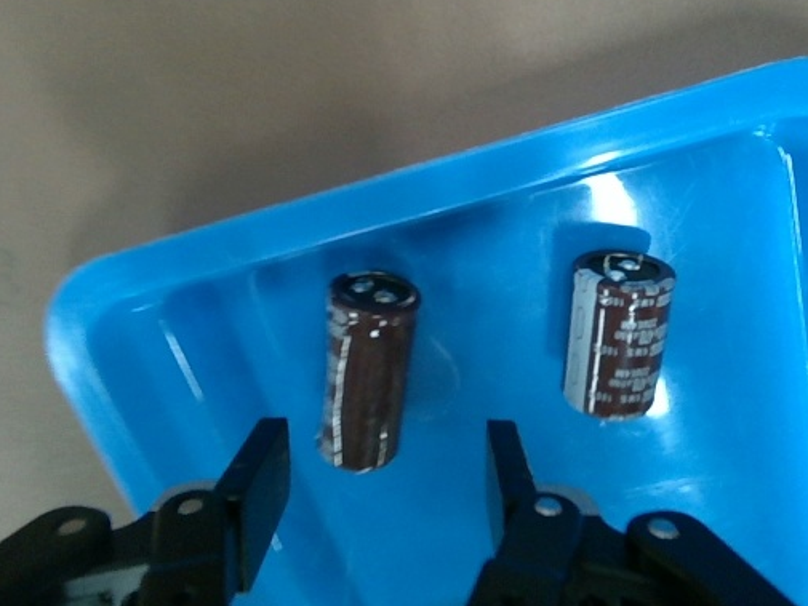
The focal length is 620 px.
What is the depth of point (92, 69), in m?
0.196
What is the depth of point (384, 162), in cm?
20.0
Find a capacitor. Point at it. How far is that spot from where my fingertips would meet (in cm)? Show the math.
Where the fingertips would meet: at (385, 472), depth ~ 16.4 cm
Capacitor: at (623, 288), depth ~ 17.5 cm
Ahead = object depth - fingertip depth = 17.5 - 16.4 = 1.1 cm
Right of the fingertips ~ 6.7 cm
Down from the fingertips ~ -4.8 cm
Distance = sqrt(ahead**2 + right**2 + down**2) = sqrt(1.1**2 + 6.7**2 + (-4.8)**2) = 8.3 cm
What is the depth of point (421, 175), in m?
0.165
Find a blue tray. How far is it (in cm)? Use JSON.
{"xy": [773, 179], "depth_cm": 18.9}
